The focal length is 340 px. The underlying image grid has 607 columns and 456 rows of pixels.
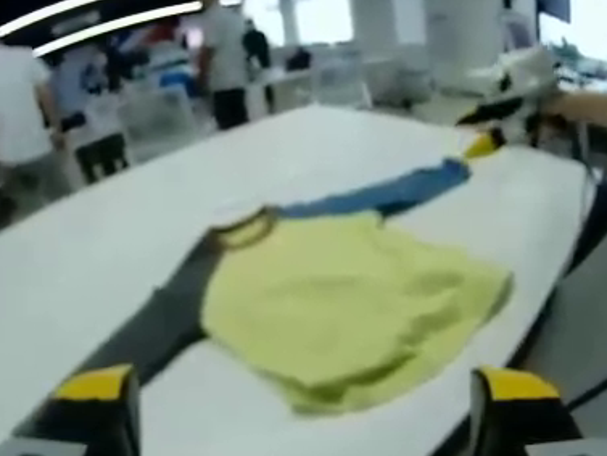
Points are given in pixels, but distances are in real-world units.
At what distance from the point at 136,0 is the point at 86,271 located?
6041mm

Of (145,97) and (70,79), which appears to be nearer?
(145,97)

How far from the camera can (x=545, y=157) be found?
722mm

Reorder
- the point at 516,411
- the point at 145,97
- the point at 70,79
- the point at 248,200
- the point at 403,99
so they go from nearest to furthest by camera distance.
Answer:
the point at 516,411
the point at 248,200
the point at 145,97
the point at 70,79
the point at 403,99

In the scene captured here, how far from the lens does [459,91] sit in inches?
174.98

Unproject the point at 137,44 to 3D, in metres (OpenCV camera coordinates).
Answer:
(-2.812, -3.124, 4.731)

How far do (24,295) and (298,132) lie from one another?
0.914m

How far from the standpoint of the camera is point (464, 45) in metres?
4.025

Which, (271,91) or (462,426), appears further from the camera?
(271,91)

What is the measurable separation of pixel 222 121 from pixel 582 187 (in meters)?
2.143

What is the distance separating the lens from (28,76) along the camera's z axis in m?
1.310

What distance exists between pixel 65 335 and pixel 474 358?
0.558 meters

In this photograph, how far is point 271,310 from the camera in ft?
1.359

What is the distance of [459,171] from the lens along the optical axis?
685mm

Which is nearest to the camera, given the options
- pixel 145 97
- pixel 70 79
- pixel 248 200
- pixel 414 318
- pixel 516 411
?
pixel 516 411

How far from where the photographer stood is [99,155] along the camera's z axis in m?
2.104

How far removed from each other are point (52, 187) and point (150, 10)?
472.1 cm

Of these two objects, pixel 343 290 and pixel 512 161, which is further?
pixel 512 161

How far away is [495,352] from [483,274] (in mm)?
111

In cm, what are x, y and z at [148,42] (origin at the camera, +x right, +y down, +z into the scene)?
(-263.4, -316.6, 481.2)

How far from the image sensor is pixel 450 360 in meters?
0.325

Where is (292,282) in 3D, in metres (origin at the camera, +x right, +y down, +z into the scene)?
(-0.015, 0.072, 0.452)

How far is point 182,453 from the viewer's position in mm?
266
